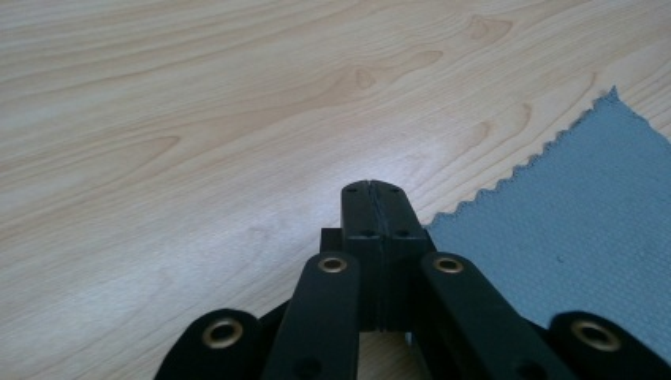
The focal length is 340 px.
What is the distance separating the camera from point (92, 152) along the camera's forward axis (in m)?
0.157

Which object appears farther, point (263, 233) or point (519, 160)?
point (519, 160)

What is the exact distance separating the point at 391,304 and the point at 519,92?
0.179 meters

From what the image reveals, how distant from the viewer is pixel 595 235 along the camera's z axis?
0.545 ft

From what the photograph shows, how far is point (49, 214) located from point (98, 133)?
0.140 feet

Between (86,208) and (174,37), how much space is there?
0.110 m

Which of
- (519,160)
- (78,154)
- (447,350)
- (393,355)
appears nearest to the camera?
(447,350)

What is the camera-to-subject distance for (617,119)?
0.205 meters

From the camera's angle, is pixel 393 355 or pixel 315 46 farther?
pixel 315 46

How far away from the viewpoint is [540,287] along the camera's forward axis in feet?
0.494

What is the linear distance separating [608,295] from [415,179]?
0.099 m

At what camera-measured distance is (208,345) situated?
0.057 meters

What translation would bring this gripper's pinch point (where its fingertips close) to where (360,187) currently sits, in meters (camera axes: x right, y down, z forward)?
(-0.001, -0.008, 0.012)

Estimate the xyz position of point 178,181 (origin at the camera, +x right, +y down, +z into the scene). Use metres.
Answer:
(-0.072, -0.004, 0.155)

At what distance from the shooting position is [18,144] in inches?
6.10

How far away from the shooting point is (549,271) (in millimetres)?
155

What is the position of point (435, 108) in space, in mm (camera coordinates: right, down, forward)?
(57, -46, 194)

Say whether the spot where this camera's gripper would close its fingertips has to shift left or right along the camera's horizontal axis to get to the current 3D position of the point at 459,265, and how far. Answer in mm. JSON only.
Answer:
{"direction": "right", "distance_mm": 18}

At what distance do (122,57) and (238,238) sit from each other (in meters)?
0.125

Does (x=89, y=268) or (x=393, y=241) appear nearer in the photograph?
(x=393, y=241)

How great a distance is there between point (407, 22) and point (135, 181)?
189 mm

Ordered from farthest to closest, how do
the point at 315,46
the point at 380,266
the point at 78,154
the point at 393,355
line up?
1. the point at 315,46
2. the point at 78,154
3. the point at 393,355
4. the point at 380,266

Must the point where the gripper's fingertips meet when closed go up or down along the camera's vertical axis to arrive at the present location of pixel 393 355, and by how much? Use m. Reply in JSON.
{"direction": "down", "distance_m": 0.056}

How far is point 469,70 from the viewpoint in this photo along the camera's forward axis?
21.2 cm

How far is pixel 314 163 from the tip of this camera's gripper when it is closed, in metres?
0.061

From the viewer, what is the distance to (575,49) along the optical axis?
233mm

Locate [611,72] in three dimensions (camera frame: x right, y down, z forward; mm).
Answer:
(183, -79, 226)
